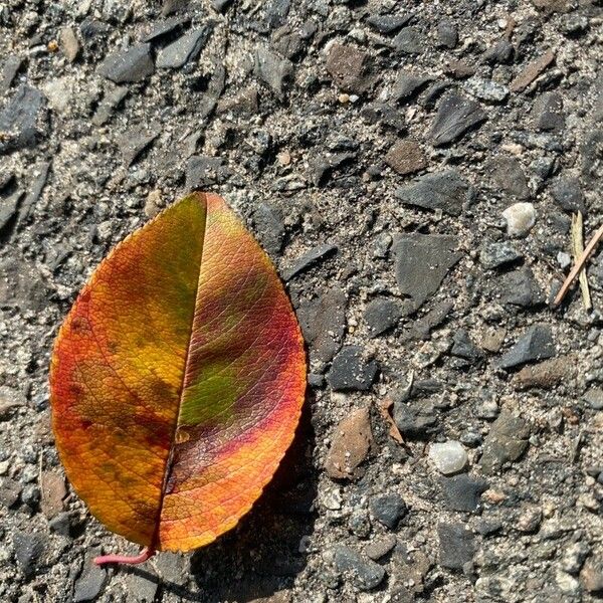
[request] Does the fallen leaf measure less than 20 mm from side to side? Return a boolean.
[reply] False
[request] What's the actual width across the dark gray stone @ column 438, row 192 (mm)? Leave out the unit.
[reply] 6
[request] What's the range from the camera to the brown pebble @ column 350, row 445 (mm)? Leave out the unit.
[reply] 214
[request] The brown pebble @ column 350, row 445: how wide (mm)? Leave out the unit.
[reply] 7
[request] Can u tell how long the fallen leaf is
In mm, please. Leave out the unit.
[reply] 61
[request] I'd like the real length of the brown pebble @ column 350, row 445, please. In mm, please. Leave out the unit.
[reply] 13
